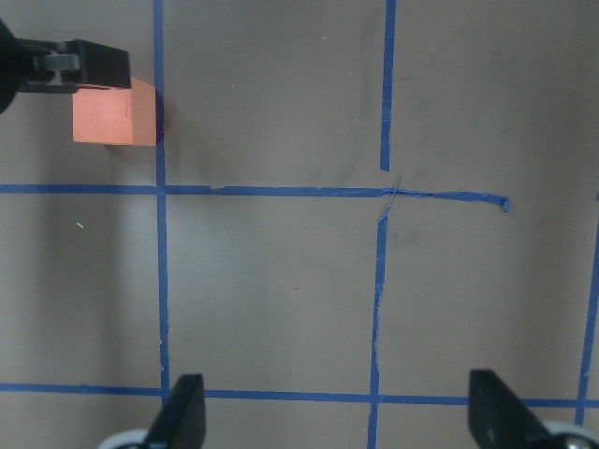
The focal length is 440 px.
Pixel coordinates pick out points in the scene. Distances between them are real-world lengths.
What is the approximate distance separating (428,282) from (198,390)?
39.8cm

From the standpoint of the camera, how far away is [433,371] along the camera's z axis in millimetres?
510

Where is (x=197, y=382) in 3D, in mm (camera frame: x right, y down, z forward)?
(-34, 51, 140)

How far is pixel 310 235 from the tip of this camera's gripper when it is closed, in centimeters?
33.5

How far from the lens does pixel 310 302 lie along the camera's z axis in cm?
50.3

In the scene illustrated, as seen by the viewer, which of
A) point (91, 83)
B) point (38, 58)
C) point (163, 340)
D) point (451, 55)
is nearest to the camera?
point (38, 58)

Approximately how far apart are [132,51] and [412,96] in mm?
304

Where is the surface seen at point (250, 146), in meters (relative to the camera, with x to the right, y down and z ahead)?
(-0.056, -0.086, 0.479)

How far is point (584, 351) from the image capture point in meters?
0.501

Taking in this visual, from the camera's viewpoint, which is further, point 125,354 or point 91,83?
point 125,354

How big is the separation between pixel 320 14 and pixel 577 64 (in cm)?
27.6

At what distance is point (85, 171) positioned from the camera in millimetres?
488

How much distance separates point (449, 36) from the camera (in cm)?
45.7

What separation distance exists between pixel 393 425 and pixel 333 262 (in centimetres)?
21.2

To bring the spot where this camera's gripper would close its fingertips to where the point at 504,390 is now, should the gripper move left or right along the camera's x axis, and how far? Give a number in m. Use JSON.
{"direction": "right", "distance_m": 0.048}

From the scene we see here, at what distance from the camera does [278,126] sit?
1.559 feet

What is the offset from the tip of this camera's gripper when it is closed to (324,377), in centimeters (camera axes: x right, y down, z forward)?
(1.5, 12.3, 35.5)

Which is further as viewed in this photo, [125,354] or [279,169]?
[125,354]

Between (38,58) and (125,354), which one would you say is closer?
(38,58)

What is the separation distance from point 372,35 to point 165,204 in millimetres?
291

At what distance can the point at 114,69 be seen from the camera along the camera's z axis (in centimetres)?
33.6

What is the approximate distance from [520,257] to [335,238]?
209 mm

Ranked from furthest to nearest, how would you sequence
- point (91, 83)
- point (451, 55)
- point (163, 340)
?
point (163, 340)
point (451, 55)
point (91, 83)

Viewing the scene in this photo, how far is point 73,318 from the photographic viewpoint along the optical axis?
0.516 meters

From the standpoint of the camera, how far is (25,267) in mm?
509

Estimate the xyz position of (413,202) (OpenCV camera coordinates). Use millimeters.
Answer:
(124, -24, 483)

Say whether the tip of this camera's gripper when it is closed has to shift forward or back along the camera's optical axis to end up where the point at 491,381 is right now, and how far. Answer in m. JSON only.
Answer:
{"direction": "back", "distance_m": 0.026}
